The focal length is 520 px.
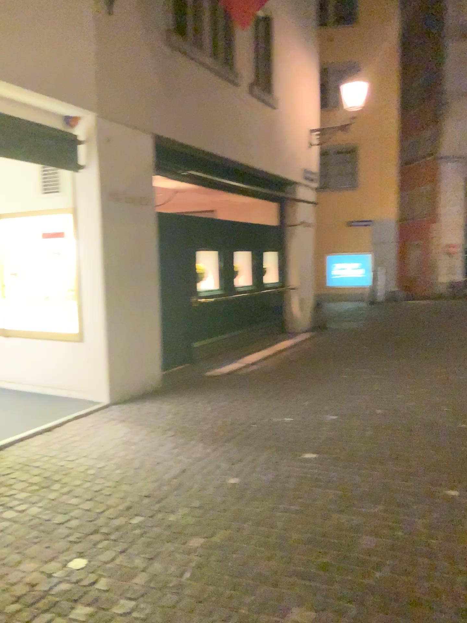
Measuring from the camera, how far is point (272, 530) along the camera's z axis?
296cm

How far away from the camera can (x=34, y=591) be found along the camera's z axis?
2566 millimetres

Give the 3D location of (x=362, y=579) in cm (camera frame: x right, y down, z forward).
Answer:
(62, 131, 247)

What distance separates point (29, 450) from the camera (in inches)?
171

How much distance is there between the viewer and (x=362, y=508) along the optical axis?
3.17 m

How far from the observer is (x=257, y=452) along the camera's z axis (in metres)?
4.23

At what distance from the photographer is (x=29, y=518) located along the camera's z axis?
3.26 m

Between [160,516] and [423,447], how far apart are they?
7.02 feet

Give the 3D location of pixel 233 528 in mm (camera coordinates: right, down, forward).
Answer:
(6, 1307, 3025)

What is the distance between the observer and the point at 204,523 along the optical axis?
123 inches

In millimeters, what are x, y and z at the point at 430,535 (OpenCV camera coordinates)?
(1088, 1267, 2840)

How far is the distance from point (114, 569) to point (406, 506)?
1758 mm

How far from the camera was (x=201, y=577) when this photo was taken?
257cm

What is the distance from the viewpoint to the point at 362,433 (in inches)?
176
